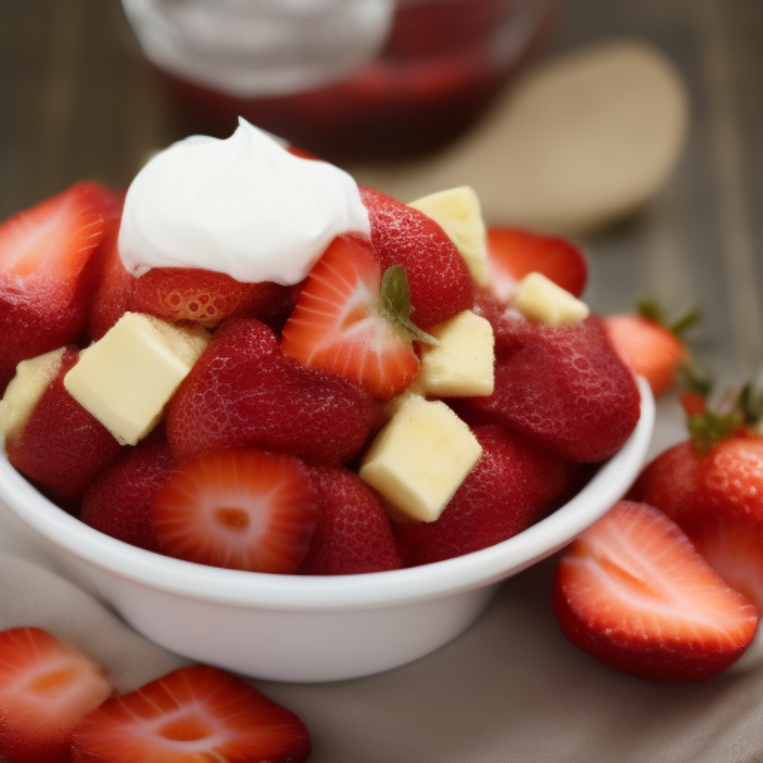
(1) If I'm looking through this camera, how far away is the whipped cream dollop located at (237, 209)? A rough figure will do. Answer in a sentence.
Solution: The range from the camera to the whipped cream dollop located at (237, 209) is 309 millimeters.
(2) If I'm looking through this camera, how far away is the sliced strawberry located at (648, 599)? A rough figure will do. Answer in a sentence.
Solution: The range from the camera to the sliced strawberry located at (648, 599) is 332 millimeters.
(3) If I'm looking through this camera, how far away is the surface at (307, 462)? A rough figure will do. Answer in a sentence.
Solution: The range from the camera to the surface at (307, 462) is 306 millimeters.
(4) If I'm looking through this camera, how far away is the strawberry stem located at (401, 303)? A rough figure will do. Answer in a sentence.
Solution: The range from the camera to the strawberry stem located at (401, 303) is 309 millimeters.
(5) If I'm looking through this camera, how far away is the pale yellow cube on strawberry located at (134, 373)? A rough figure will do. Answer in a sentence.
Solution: The range from the camera to the pale yellow cube on strawberry located at (134, 373) is 303 millimeters.
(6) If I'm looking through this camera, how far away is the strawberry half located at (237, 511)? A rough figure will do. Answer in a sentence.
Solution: The range from the camera to the strawberry half located at (237, 511) is 298 millimeters.
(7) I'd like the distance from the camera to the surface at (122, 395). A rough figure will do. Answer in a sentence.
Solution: The range from the camera to the surface at (122, 395) is 304 millimeters.
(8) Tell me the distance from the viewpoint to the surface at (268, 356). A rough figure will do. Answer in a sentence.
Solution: Measured from the camera, the surface at (268, 356) is 302 millimeters away.
